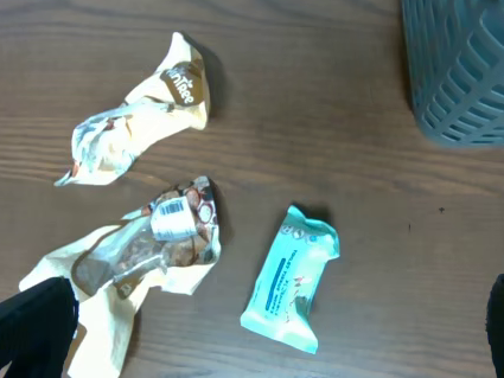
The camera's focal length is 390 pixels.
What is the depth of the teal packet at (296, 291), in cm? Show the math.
Actual span: about 11.1 cm
Opposite edges: (276, 339), (325, 224)
Apparent span = sqrt((325 - 276)^2 + (339 - 224)^2) = 125 px
Depth = focal length * actual span / apparent span = 390 * 11.1 / 125 = 34.6 cm
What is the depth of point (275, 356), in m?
0.368
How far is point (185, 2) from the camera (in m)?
0.495
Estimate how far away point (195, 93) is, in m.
0.405
